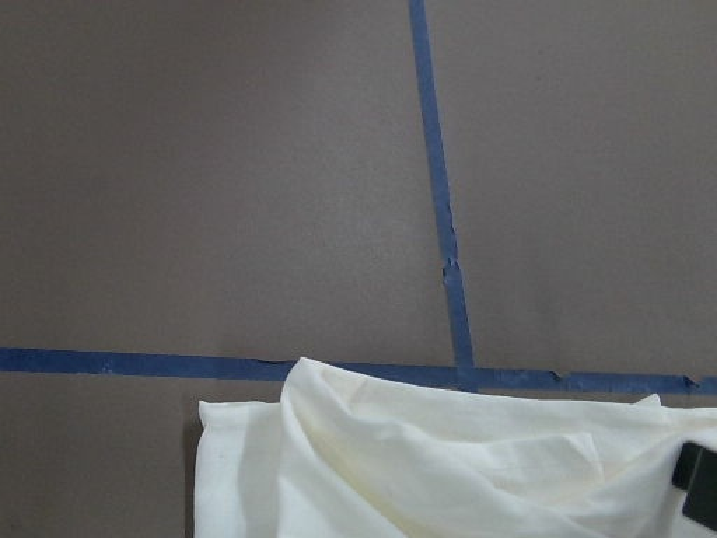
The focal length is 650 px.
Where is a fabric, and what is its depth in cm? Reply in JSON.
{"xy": [388, 526], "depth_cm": 26.8}
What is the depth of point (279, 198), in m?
0.322
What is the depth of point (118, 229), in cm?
29.9
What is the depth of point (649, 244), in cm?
36.4
